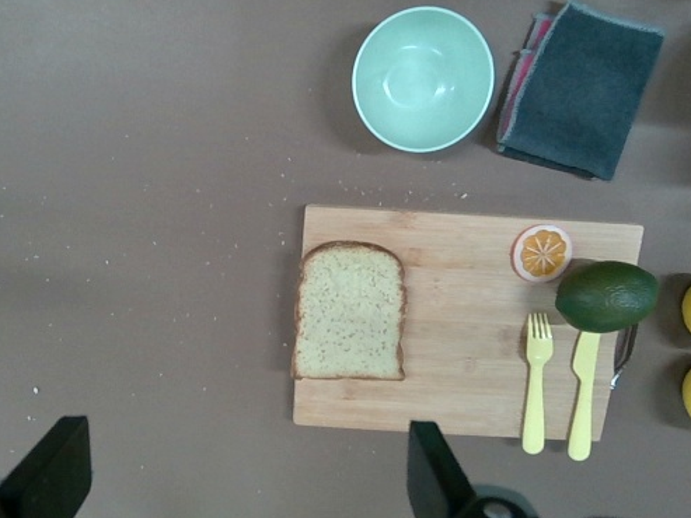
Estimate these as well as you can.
### In the picture, is moving to the green avocado at [609, 296] from the centre a move away from or towards the right edge?
Towards.

### Suppose the lens faces south horizontally: is the cutting board at [471, 304] more to the east or west of the image centre?
West.

### From the camera's point of view, which way should the gripper move to reach the green avocado at [609, 296], left or right?
Right.

### If I nudge the orange slice at [543, 248] horizontally to increase its separation from the gripper, does it move left or right?
Right.

### If this photo were printed and then turned round through a full circle, which side would the cutting board at [471, 304] be on, right or left?
Right.

